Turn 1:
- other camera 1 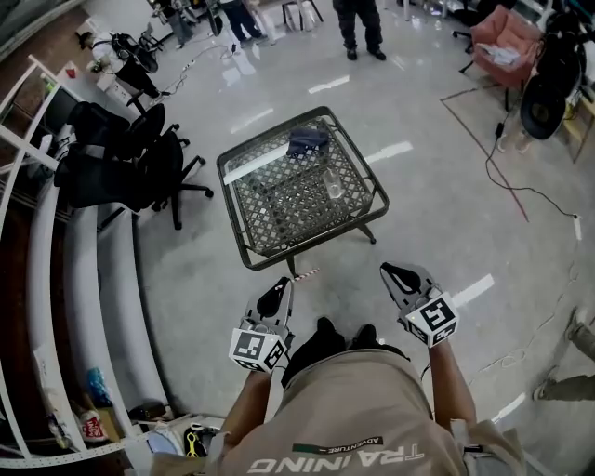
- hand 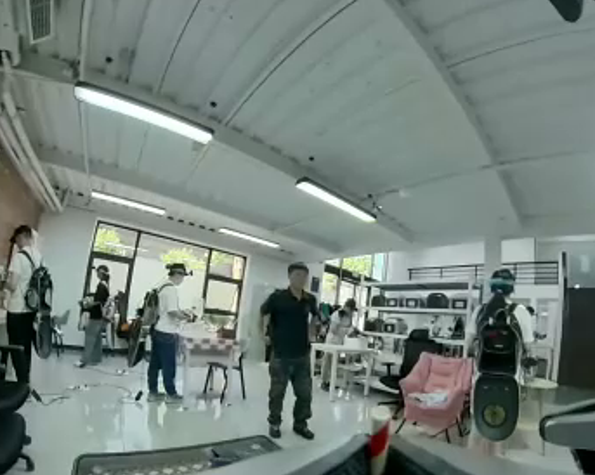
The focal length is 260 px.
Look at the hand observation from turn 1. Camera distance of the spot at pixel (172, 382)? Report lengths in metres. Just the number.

2.72

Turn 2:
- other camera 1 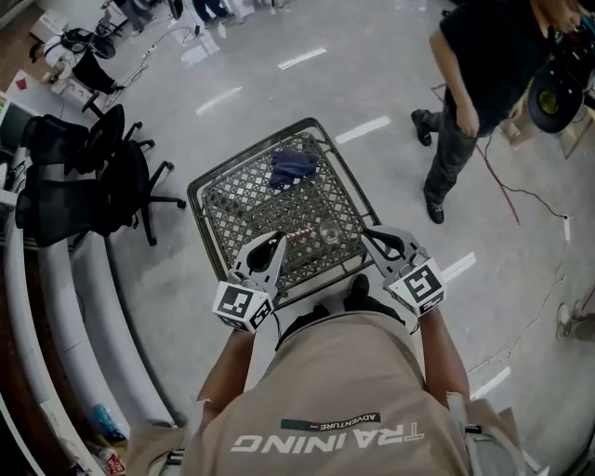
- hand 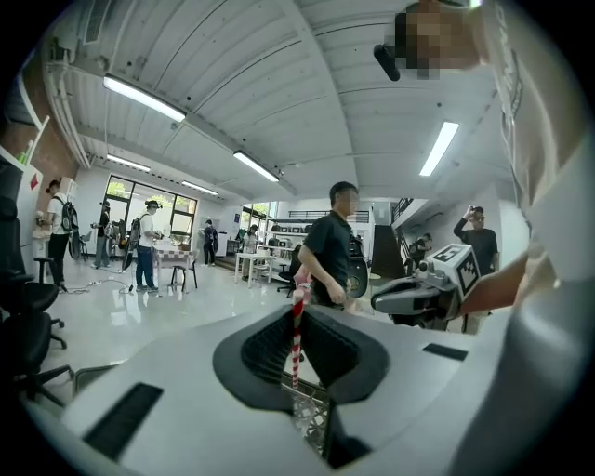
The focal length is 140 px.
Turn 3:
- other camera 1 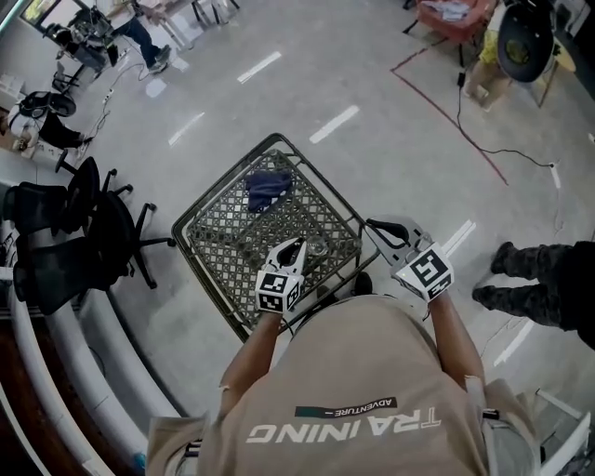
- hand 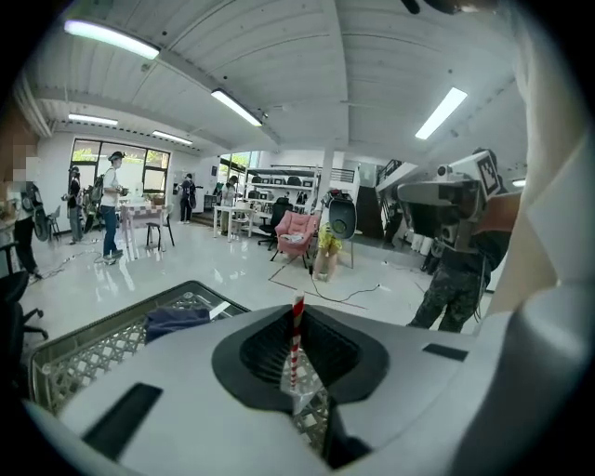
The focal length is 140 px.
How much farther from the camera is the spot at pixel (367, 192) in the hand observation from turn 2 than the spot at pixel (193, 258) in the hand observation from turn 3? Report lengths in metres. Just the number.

1.52

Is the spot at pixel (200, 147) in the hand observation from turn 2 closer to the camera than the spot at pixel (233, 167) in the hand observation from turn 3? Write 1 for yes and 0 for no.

1

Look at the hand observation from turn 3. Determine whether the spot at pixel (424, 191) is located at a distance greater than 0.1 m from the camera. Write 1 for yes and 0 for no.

1

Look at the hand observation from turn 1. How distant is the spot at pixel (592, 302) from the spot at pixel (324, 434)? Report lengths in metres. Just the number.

7.79

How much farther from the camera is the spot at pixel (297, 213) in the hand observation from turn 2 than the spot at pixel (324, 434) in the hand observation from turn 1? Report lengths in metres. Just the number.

3.89

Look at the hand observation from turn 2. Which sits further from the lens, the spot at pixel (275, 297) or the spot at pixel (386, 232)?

spot at pixel (386, 232)

